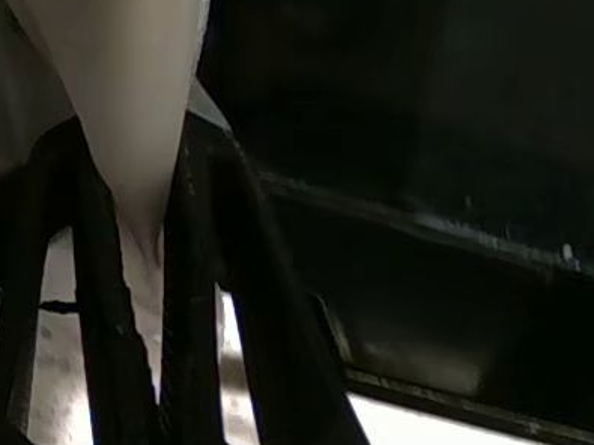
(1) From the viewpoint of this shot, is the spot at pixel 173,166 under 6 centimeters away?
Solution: nope
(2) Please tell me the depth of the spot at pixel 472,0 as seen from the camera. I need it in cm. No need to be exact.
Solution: 16
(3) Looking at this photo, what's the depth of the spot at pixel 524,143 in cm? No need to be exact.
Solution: 18
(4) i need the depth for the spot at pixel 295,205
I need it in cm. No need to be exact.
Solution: 18
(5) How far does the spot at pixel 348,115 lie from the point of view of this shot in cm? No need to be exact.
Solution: 17
